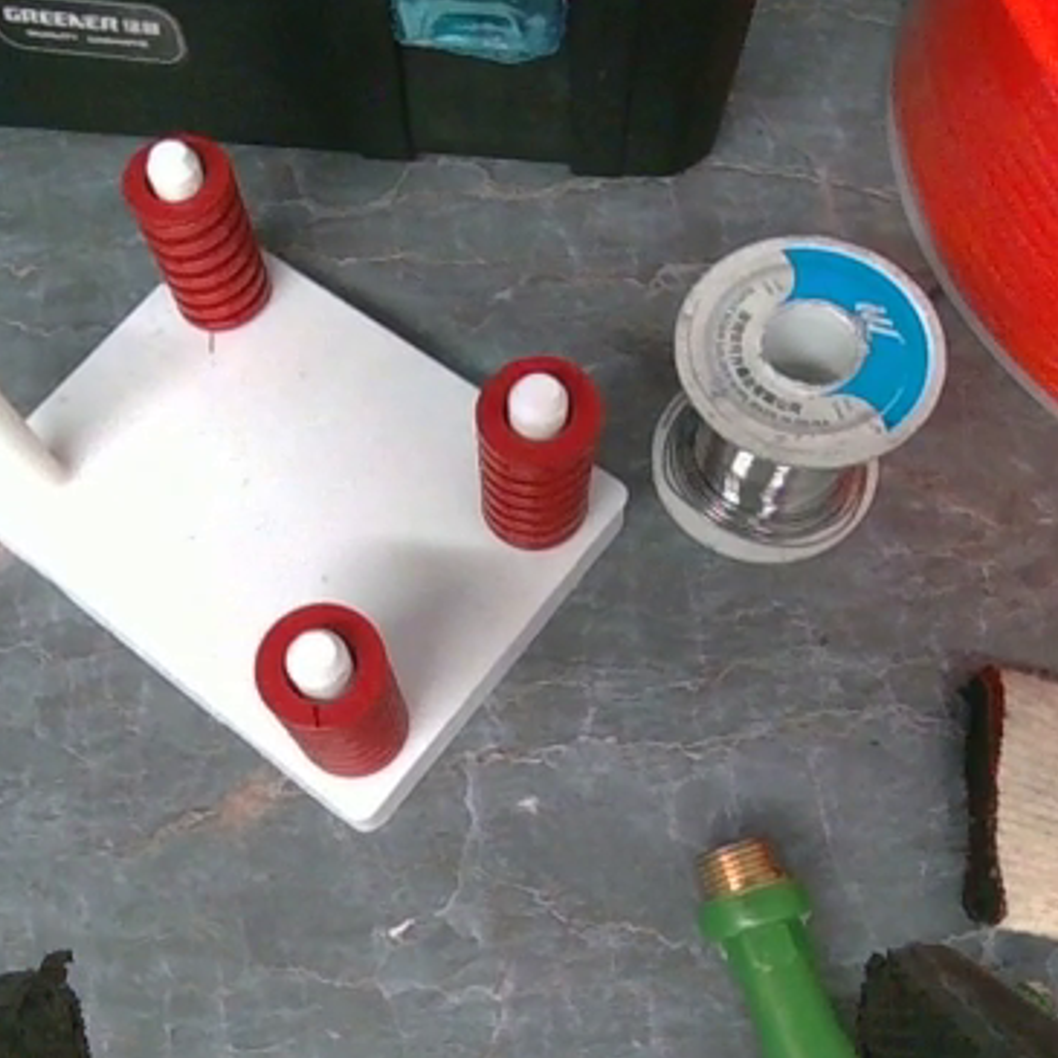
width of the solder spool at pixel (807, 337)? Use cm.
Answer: about 5.7 cm
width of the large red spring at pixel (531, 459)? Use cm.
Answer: about 2.7 cm
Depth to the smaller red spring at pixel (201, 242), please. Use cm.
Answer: about 30.3 cm
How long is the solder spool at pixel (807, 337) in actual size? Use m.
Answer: about 0.086 m
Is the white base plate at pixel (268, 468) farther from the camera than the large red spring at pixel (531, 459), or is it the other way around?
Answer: the white base plate
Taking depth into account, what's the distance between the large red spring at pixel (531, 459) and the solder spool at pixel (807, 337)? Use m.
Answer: about 0.077 m
